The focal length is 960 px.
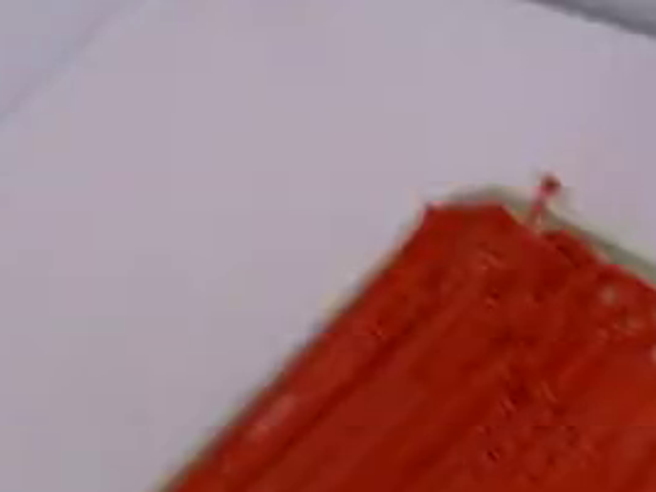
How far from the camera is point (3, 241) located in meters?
0.70

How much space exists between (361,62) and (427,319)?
23.1cm

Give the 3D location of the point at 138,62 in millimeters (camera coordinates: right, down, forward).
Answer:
(-151, -144, 768)

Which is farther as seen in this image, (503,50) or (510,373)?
(503,50)

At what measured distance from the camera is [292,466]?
0.47m

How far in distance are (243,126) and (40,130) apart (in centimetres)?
20.1

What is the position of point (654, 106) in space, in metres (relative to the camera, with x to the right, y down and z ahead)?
(0.170, -0.072, 0.535)

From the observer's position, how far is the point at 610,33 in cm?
58.4

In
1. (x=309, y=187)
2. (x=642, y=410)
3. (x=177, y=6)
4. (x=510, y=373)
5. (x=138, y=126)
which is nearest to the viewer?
(x=642, y=410)

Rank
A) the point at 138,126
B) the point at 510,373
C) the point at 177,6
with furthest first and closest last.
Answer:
the point at 177,6 → the point at 138,126 → the point at 510,373

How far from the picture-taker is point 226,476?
18.89 inches

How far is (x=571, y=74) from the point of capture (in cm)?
57.4

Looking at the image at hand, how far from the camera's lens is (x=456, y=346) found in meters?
0.47

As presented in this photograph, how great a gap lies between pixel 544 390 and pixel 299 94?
0.30 metres

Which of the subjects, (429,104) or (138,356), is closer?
(138,356)

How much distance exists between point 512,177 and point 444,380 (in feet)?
0.44

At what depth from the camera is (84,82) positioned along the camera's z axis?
78.3 cm

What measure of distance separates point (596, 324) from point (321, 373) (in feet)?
0.45

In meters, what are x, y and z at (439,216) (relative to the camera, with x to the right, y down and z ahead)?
(0.059, -0.015, 0.531)

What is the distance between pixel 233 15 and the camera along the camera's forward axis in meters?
0.76

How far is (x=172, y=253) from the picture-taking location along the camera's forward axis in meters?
0.61

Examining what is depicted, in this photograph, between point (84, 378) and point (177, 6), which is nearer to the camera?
point (84, 378)

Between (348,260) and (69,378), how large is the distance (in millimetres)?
188
